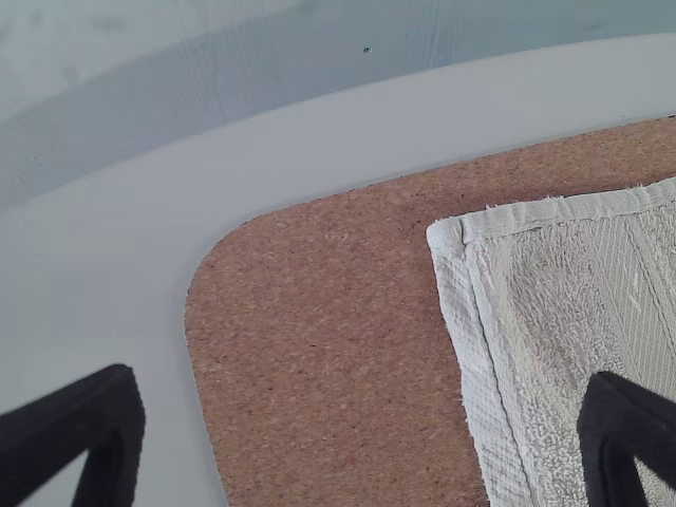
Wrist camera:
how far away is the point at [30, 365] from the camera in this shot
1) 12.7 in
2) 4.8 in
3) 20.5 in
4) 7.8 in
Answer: 4
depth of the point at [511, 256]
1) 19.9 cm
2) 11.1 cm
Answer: 1
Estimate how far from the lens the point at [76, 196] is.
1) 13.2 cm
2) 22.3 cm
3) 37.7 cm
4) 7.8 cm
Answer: 2
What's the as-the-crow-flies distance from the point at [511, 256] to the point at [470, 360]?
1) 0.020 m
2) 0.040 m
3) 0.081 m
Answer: 2
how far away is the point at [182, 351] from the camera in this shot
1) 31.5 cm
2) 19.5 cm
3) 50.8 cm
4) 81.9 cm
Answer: 2
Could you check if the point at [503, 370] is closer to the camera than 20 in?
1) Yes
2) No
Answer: 1
